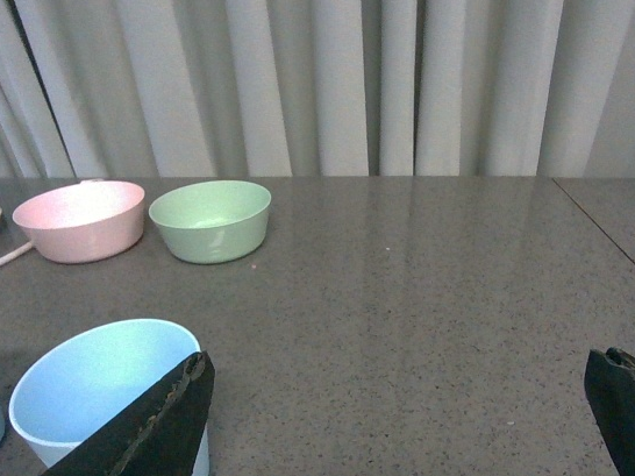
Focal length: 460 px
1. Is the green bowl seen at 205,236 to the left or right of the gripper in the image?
Left.
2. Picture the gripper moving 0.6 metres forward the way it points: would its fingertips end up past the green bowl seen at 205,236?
Yes.
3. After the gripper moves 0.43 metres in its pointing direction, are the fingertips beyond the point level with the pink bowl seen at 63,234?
Yes.
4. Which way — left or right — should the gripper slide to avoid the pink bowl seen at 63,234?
Right.
